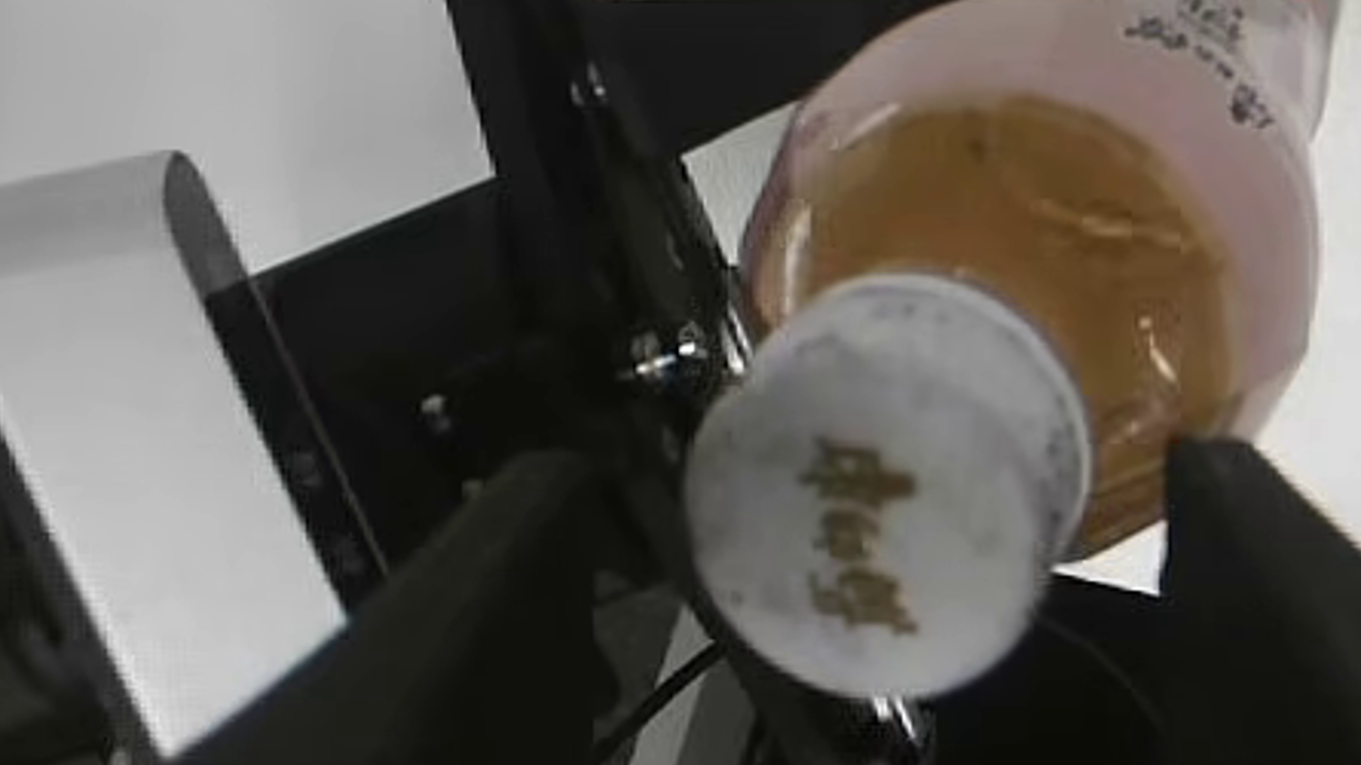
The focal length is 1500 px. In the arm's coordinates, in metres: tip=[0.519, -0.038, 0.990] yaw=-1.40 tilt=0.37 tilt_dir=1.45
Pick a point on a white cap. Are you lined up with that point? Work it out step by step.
White cap: at (891, 481)
Going straight down, the gripper lands at: (879, 556)
Offset right in the picture ≈ 0.006 m
Offset up in the picture ≈ 0.014 m
Picture right, in the arm's axes = (cos(yaw), sin(yaw)) = (cos(-1.40), sin(-1.40)) = (0.170, -0.985)
Picture up, in the arm's axes = (-sin(yaw), cos(yaw)) = (0.985, 0.170)
Move = offset right × picture right + offset up × picture up = 0.006 × (0.170, -0.985) + 0.014 × (0.985, 0.170) = (0.015, -0.004) m
New position = tip + move = (0.519, -0.038) + (0.015, -0.004) = (0.534, -0.042) m
Length of the move = √(0.015² + (-0.004)²) = 0.016 m
Lined up (within 0.02 m)? 0.016 < 0.02, so yes
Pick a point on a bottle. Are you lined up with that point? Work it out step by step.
Bottle: at (1032, 234)
Going straight down, the gripper lands at: (879, 556)
Offset right in the picture ≈ 0.007 m
Offset up in the picture ≈ 0.021 m
Picture right, in the arm's axes = (cos(yaw), sin(yaw)) = (cos(-1.40), sin(-1.40)) = (0.170, -0.985)
Picture up, in the arm's axes = (-sin(yaw), cos(yaw)) = (0.985, 0.170)
Move = offset right × picture right + offset up × picture up = 0.007 × (0.170, -0.985) + 0.021 × (0.985, 0.170) = (0.022, -0.003) m
New position = tip + move = (0.519, -0.038) + (0.022, -0.003) = (0.541, -0.041) m
Length of the move = √(0.022² + (-0.003)²) = 0.022 m
Lined up (within 0.02 m)? 0.022 ≥ 0.02, so no
